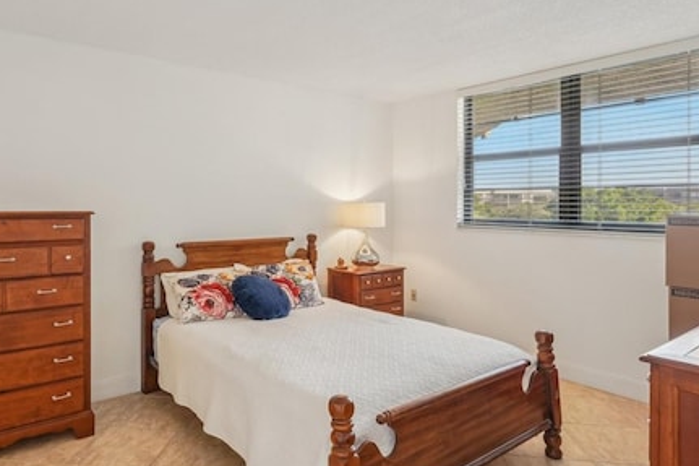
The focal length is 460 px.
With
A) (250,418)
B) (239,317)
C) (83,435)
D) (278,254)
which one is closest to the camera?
(250,418)

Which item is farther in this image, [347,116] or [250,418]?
[347,116]

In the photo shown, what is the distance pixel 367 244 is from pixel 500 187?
4.32ft

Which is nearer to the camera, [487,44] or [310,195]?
[487,44]

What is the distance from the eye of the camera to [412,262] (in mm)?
4862

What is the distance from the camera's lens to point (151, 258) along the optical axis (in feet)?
10.3

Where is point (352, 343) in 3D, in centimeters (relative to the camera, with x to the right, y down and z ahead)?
(0, 60, 258)

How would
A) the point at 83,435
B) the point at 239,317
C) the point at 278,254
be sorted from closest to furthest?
the point at 83,435, the point at 239,317, the point at 278,254

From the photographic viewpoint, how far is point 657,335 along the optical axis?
11.4 feet

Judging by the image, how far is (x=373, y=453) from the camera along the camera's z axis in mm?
1785

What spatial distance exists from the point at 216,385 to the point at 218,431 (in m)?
0.22

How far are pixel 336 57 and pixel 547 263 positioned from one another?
2325mm

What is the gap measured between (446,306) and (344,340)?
214 cm

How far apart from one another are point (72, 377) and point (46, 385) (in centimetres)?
13

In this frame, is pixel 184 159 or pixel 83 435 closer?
pixel 83 435

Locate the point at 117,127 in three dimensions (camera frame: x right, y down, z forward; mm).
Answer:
(-1624, -736, 2993)

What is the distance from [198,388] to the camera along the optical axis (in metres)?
2.53

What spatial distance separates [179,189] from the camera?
3326 mm

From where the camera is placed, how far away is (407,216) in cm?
488

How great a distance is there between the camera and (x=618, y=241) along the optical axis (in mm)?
3602

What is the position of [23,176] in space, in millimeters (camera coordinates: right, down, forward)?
(-2048, -353, 2624)

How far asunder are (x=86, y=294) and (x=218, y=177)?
140cm

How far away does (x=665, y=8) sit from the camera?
108 inches
